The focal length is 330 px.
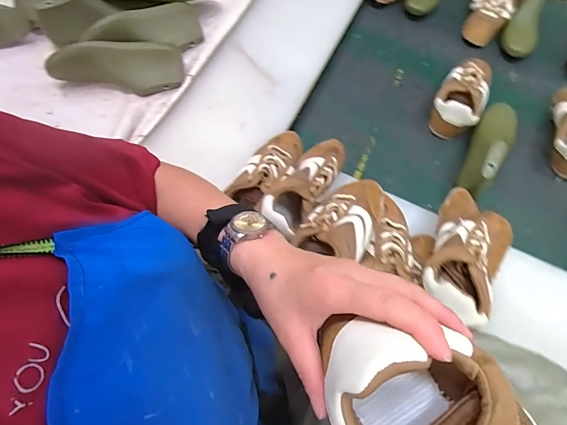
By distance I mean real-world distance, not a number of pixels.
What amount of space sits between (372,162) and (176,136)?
422mm

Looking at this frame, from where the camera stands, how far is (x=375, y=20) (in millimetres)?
880

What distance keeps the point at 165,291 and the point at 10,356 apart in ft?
0.29

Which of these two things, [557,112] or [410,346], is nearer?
[410,346]

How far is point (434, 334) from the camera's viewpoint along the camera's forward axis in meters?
0.17

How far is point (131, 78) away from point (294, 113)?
337 millimetres

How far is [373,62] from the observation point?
826 mm

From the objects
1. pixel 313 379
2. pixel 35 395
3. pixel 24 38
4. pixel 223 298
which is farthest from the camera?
pixel 24 38

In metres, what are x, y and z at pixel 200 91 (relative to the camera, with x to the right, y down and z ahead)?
(-0.168, -0.245, 0.676)

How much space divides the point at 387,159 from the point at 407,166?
45 millimetres

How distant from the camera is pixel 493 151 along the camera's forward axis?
0.65 meters

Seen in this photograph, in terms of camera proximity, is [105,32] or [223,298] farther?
[105,32]

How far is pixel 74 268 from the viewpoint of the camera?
0.587 ft

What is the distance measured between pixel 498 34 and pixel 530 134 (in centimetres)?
30.0

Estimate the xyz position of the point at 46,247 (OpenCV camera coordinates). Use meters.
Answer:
(-0.129, 0.019, 0.182)

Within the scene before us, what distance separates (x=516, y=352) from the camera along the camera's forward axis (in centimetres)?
42.6

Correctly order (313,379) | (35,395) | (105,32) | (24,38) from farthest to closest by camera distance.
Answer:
1. (24,38)
2. (105,32)
3. (313,379)
4. (35,395)

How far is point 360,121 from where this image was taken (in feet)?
2.52

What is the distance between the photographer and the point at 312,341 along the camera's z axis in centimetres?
21.5

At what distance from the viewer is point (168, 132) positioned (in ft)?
2.21

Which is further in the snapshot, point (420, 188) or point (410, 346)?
point (420, 188)

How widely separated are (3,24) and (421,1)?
98.7 cm

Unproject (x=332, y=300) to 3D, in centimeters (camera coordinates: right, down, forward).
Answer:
(3.0, 5.4, 20.3)
